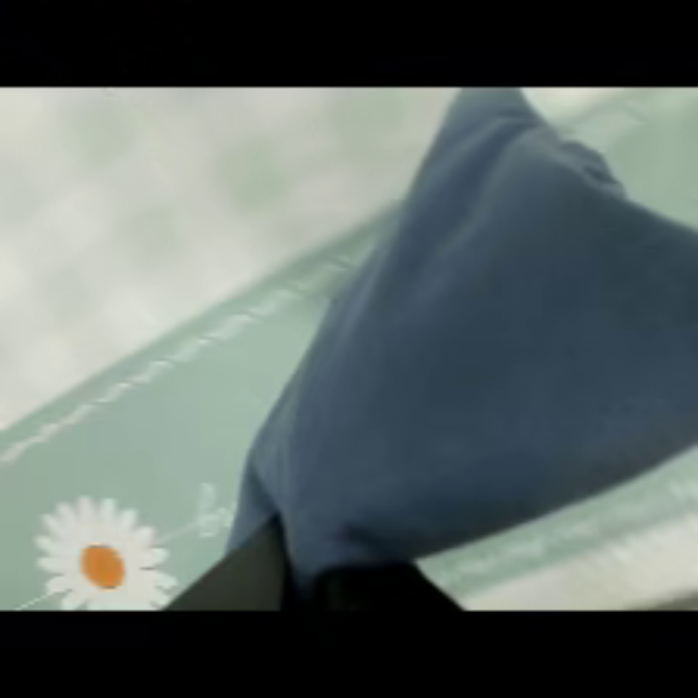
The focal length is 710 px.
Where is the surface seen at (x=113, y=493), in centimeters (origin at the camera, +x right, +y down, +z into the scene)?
(-15.0, 8.4, 56.8)

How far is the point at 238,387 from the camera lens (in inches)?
20.36

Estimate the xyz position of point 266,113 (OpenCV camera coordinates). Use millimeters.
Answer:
(-24, -177, 462)

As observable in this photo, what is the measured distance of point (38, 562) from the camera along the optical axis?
603 mm

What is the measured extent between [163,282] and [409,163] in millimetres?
190

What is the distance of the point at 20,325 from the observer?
550mm

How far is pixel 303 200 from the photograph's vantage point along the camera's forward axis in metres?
0.471

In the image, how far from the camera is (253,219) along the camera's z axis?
1.584ft

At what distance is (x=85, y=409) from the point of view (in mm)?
554

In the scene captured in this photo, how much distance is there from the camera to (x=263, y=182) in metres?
0.474

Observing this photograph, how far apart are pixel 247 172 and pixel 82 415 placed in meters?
0.228

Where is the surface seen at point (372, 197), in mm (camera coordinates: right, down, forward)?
(44, -122, 458)

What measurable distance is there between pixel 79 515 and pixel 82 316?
165 millimetres

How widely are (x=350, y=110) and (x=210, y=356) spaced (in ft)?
0.632

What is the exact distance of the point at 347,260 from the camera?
0.473 meters

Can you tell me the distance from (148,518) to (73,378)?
0.409ft

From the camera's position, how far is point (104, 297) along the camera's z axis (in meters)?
0.527

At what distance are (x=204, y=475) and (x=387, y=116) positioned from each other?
285 mm
